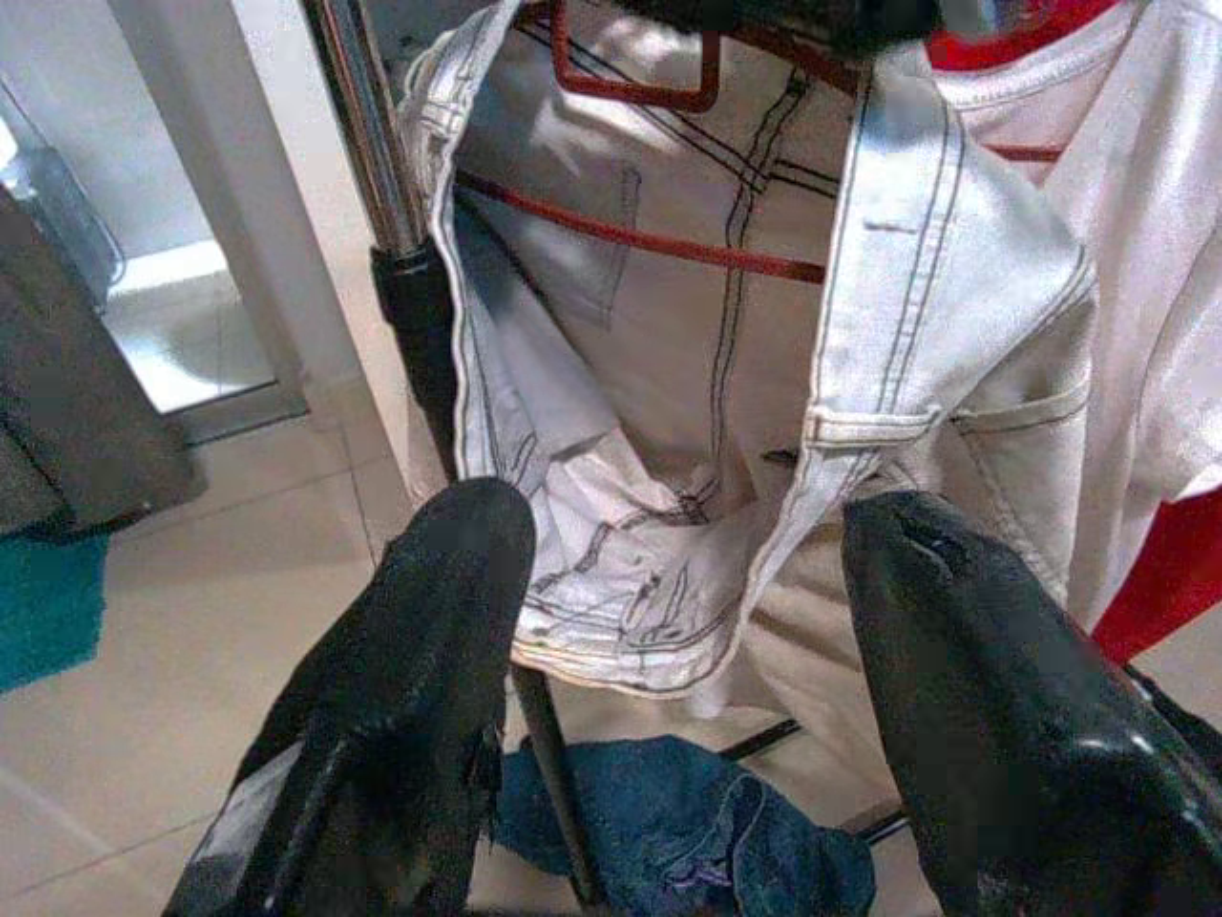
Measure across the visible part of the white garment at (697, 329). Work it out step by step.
True span ≈ 23.7 cm
Endpoints: (460, 369), (1089, 264)
Apparent span = √((1089 - 460)² + (369 - 264)²) = 638 px
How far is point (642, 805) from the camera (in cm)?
82.0
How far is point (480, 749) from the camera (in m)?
0.078
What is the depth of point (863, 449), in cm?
25.7
